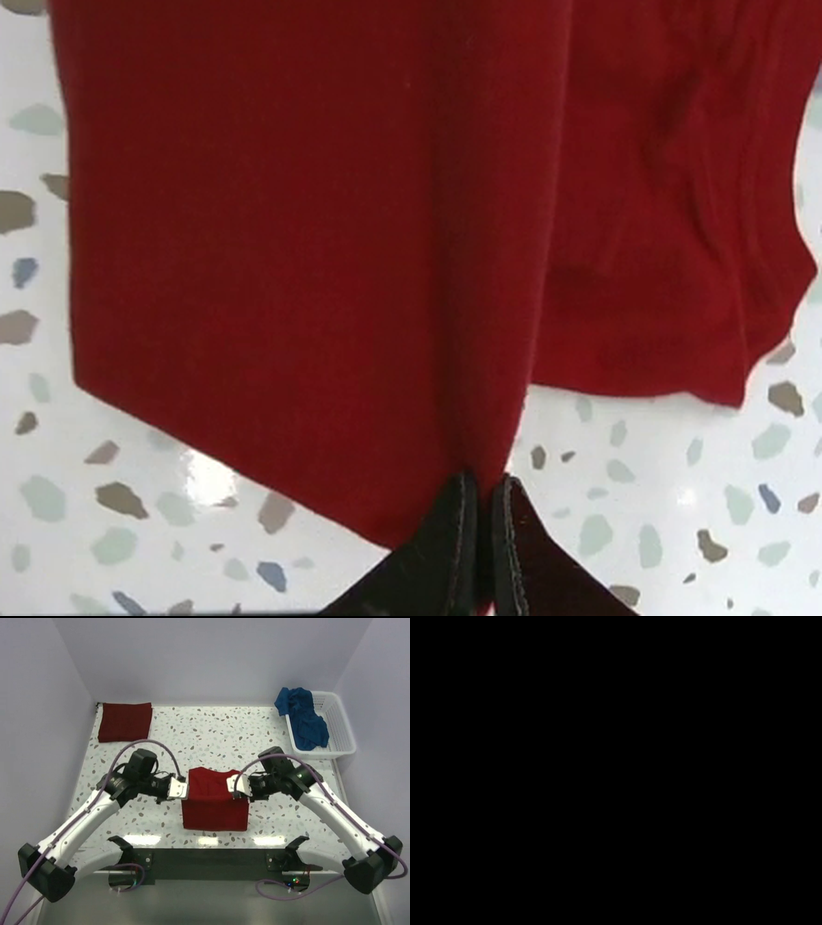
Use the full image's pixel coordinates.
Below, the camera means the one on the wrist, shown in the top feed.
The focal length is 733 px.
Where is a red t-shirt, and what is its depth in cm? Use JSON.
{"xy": [312, 228], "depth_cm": 23.8}
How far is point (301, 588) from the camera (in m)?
0.303
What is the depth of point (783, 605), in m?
0.341
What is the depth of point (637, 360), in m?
0.288
